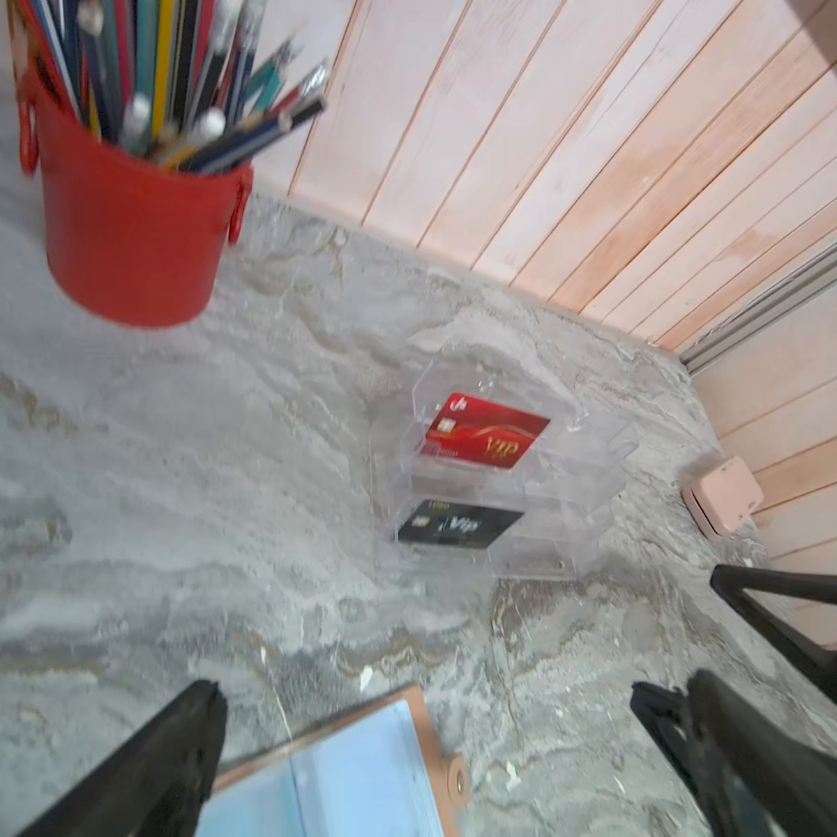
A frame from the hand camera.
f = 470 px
<question>In this image, would the red metal pencil cup at [140, 224] be right or left of the black card at [447, 524]?</question>
<answer>left</answer>
<question>As pictured, are the gripper fingers to the left or the right of the red card at [480, 431]?</question>
<answer>left</answer>
<question>Does a forward translation of 100 mm carry the gripper's fingertips past the point level with the red metal pencil cup at [140, 224]? Write 1 for yes and 0 for no.</question>
<answer>0</answer>
<question>If the black card at [447, 524] is your reference, is the red metal pencil cup at [140, 224] up or down in this image?</question>
<answer>up</answer>
